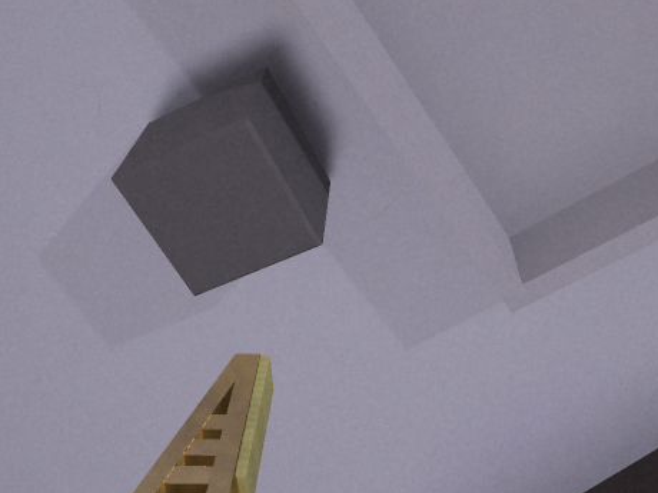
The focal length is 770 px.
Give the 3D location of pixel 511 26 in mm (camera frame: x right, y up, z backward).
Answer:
(51, 61, -213)

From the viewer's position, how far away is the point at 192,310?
0.899 ft

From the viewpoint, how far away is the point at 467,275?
0.260 m

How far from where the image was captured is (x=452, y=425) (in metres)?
0.295

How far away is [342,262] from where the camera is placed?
260 mm

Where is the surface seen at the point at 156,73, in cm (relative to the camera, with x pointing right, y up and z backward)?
(-5.0, 5.1, -23.0)

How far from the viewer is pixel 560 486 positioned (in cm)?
31.0

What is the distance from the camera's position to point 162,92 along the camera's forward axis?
23.3cm

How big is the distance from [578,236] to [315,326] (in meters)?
0.098

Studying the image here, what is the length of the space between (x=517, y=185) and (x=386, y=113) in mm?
60

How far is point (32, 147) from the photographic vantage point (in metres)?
0.245

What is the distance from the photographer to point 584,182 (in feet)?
0.774

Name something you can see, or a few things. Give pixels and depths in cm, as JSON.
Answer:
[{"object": "block", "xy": [228, 183], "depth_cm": 20.1}]
